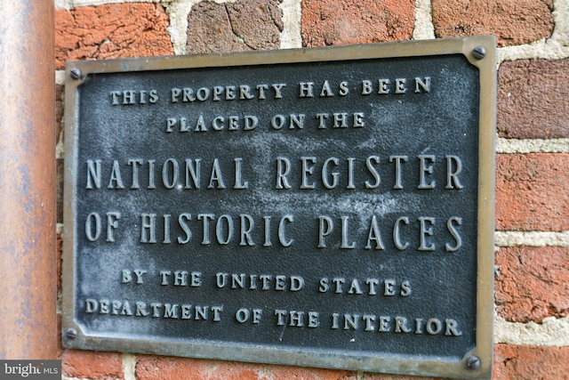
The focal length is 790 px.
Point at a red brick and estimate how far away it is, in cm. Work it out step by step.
Pixel: (111, 32)
Edge pixels: (55, 36), (167, 27)
Size in the image = √((167 − 55)² + (36 − 27)²) = 112 px
Real size ≈ 11.8 cm
Distance = focal length × real size / size in the image = 790 × 11.8 / 112 = 83.2 cm
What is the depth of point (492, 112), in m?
0.734
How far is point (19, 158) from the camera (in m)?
0.791
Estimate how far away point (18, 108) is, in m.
0.791
